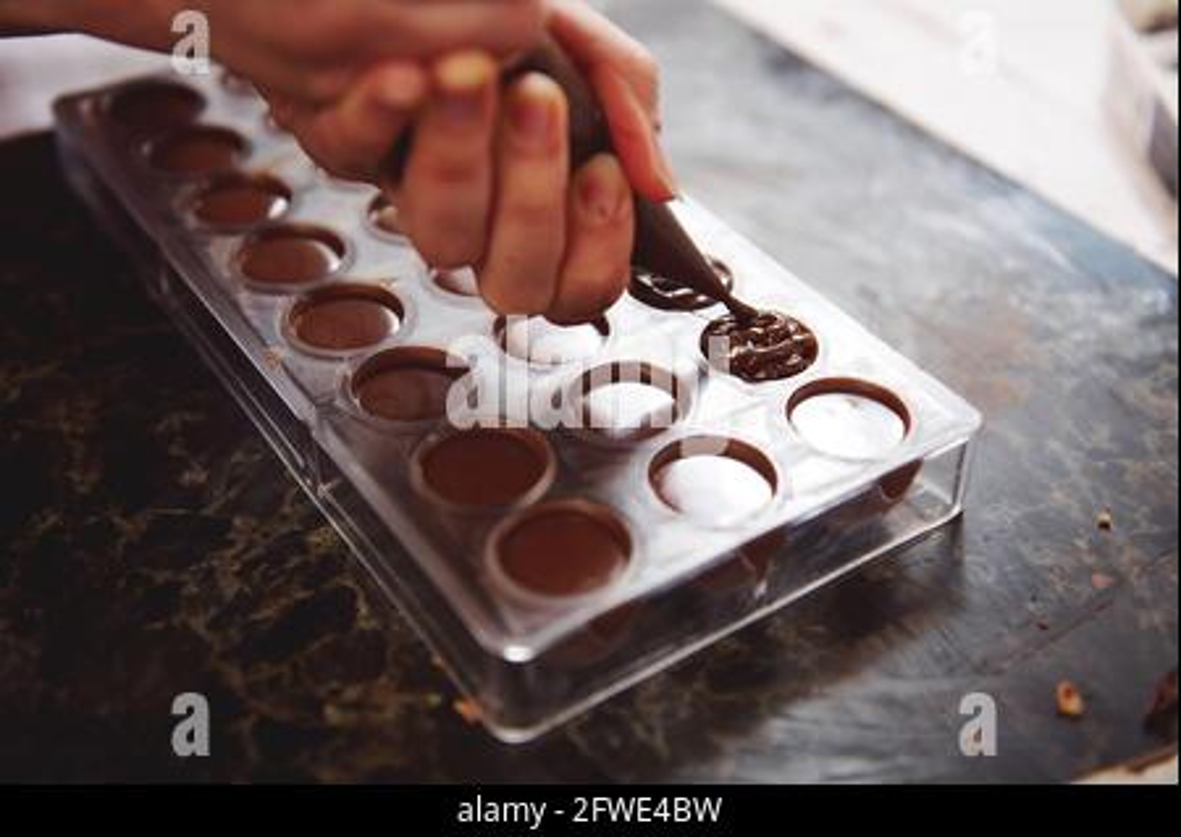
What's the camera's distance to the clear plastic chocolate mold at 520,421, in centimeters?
Close to 48.7 centimeters.

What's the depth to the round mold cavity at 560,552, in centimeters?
The round mold cavity at 560,552 sits about 45.7 centimeters away.

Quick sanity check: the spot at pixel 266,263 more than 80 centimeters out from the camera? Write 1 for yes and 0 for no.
0

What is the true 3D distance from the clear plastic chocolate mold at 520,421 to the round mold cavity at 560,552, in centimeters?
Somewhere around 4.1 centimeters.

